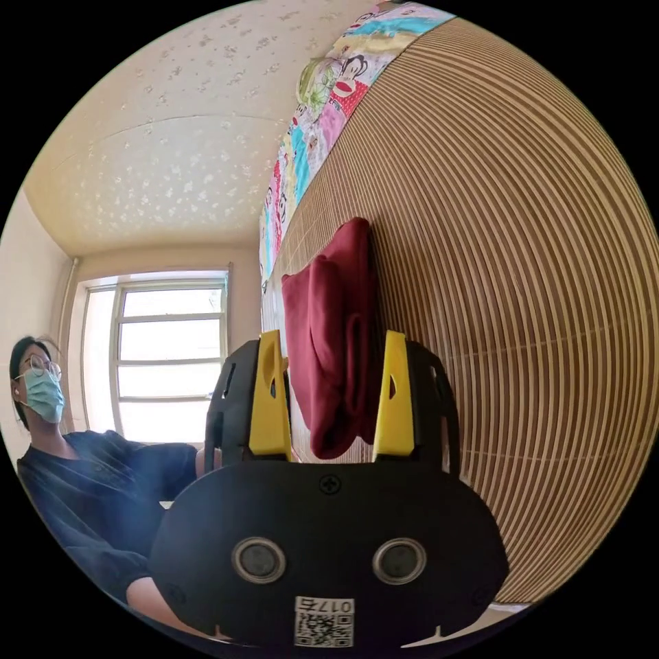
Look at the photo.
Question: How far is pixel (x=172, y=273) away from pixel (x=480, y=320), in meters?
Answer: 2.53

Question: what depth is pixel (x=163, y=325) at
In meters, please.
Answer: 1.78

Question: How far back from the lens is pixel (x=343, y=162), in meters?
Answer: 0.34

Question: Figure out whether pixel (x=381, y=307) or pixel (x=201, y=318) is nearer the camera.
Answer: pixel (x=381, y=307)

Question: Does pixel (x=480, y=320) sit beyond the 0.25 meters mark from the camera? Answer yes or no.
Answer: No.

Question: Find the depth of pixel (x=234, y=247). In meters, please.
Answer: 1.96

